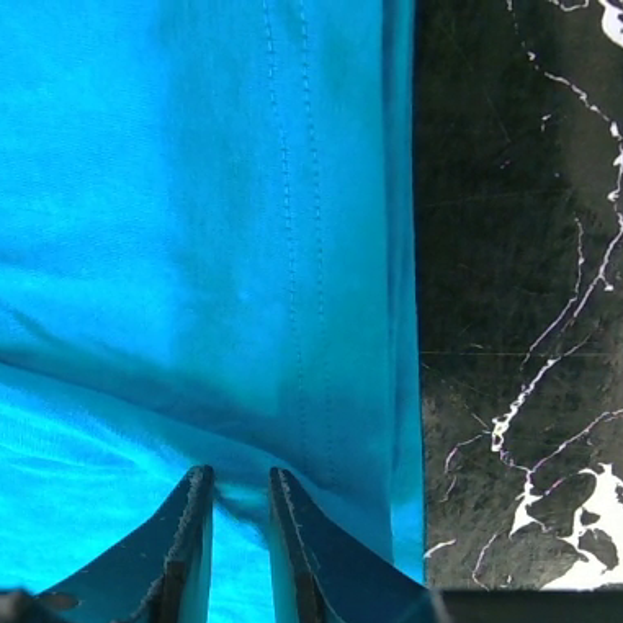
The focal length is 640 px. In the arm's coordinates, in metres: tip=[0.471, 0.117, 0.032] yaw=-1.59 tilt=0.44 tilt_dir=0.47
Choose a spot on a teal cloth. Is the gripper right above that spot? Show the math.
Teal cloth: pixel (59, 254)
Going straight down, the gripper lands at: (254, 440)
Error right in the picture ≈ -0.047 m
Error up in the picture ≈ 0.046 m
Picture right, in the arm's axes = (cos(yaw), sin(yaw)) = (cos(-1.59), sin(-1.59)) = (-0.019, -1.000)
Picture up, in the arm's axes = (-sin(yaw), cos(yaw)) = (1.000, -0.019)
Move = error right · picture right + error up · picture up = -0.047 · (-0.019, -1.000) + 0.046 · (1.000, -0.019) = (0.047, 0.046) m
New position = tip + move = (0.471, 0.117) + (0.047, 0.046) = (0.518, 0.163) m
Length of the move = √(0.047² + 0.046²) = 0.066 m
Lined up (within 0.02 m)? 0.066 ≥ 0.02, so no
